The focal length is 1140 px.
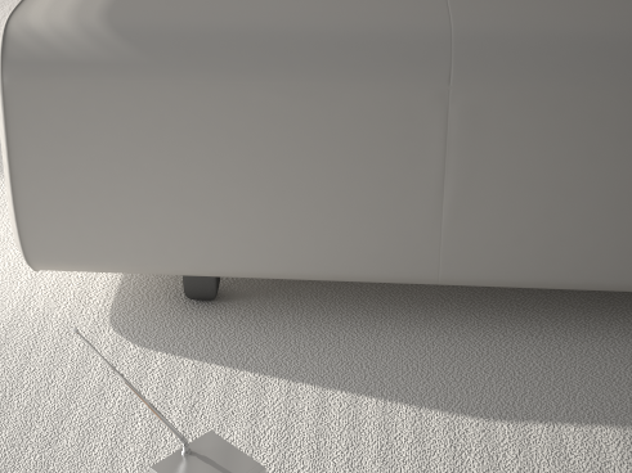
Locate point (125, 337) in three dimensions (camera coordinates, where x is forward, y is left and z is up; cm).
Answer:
(186, 31, -17)

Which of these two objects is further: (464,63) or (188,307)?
(188,307)

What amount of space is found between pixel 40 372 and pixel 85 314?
0.17 metres

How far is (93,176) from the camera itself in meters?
1.75

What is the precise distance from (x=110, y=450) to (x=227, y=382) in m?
0.23

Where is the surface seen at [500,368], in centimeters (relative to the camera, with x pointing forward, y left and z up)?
(180, -28, -20)

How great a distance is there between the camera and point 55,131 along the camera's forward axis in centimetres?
171

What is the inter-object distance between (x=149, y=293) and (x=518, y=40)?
2.53 ft

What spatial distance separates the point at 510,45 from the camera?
5.40 feet

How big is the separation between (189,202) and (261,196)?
0.11 metres

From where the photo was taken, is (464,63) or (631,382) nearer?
(464,63)

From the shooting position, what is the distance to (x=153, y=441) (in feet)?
5.37

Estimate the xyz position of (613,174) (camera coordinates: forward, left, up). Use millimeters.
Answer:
(1707, -436, 93)

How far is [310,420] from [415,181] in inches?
15.2

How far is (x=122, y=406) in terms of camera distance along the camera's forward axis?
1.70m

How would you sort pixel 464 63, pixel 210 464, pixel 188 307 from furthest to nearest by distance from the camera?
pixel 188 307 > pixel 464 63 > pixel 210 464

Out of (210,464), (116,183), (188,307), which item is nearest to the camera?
(210,464)

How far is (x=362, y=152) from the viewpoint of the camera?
171 cm

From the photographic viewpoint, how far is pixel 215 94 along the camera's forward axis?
167 centimetres

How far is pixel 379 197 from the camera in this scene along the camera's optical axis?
1.74m

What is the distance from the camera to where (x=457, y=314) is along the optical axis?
1936 millimetres

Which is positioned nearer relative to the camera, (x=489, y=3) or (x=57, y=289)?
(x=489, y=3)

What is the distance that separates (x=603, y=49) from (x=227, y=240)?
633mm
